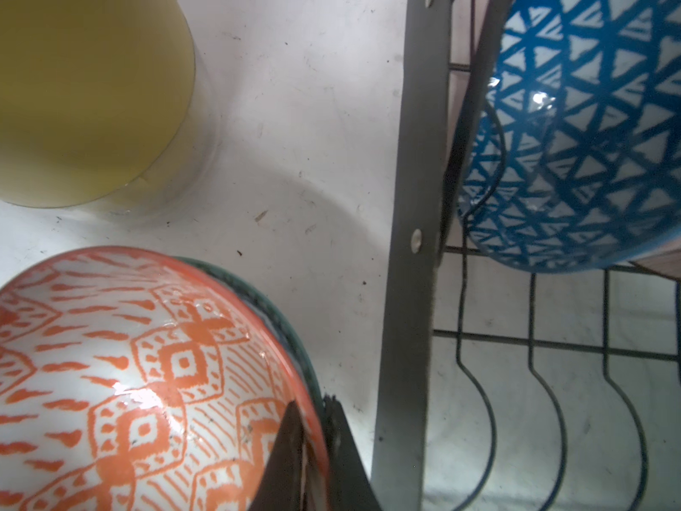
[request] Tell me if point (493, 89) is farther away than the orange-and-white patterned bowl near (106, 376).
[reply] Yep.
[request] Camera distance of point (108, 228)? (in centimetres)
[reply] 14.7 centimetres.
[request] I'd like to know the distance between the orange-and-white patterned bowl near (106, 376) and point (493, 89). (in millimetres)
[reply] 216 millimetres.
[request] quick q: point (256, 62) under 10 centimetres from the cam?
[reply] Nope.
